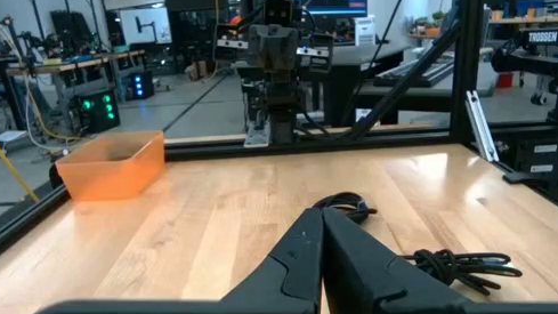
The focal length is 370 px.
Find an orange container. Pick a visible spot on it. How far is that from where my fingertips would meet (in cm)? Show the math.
Where the fingertips would meet: at (319, 231), depth ≈ 11.0 cm
Orange container: at (113, 168), depth ≈ 57.2 cm
Forward = object depth - fingertip depth = 57.2 - 11.0 = 46.2 cm
Right of the fingertips ≈ -27.6 cm
Down from the fingertips ≈ -1.6 cm
Straight-line distance = sqrt(forward^2 + right^2 + down^2) = sqrt(46.2^2 + (-27.6)^2 + (-1.6)^2) = 53.8 cm
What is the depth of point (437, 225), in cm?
45.8
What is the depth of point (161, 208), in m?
0.56
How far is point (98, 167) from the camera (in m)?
0.57
